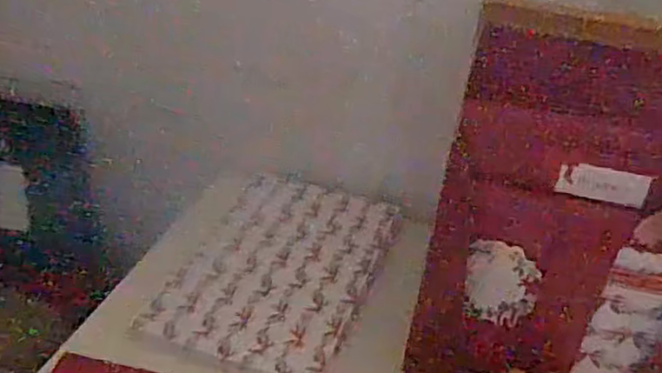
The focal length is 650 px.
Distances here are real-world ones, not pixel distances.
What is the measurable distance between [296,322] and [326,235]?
0.125 metres

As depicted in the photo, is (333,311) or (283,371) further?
(333,311)

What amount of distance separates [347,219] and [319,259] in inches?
2.78

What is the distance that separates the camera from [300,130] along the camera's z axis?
0.741 metres

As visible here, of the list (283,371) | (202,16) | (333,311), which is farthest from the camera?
(202,16)

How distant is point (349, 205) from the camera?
2.361 ft

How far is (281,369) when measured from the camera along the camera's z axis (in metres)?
0.541

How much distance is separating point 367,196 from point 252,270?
167 millimetres

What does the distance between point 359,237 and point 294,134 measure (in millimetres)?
146

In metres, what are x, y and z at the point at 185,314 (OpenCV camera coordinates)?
(-0.130, 0.114, 0.583)

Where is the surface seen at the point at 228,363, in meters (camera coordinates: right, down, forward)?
(-0.084, 0.145, 0.534)

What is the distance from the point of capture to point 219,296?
60.4 centimetres

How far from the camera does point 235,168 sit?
737 mm

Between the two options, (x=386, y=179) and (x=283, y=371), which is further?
(x=386, y=179)

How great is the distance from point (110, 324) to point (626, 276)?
1.344ft

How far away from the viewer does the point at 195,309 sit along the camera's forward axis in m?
0.590

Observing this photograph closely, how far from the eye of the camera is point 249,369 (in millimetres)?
535

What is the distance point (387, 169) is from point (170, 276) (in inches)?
10.40

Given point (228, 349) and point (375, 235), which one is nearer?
point (228, 349)

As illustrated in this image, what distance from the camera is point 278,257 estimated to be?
2.135 ft

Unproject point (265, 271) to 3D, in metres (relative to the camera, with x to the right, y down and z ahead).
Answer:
(-0.064, 0.083, 0.634)

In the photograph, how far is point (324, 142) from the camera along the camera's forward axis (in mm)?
740

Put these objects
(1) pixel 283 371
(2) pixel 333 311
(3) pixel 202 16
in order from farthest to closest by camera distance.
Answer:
(3) pixel 202 16, (2) pixel 333 311, (1) pixel 283 371
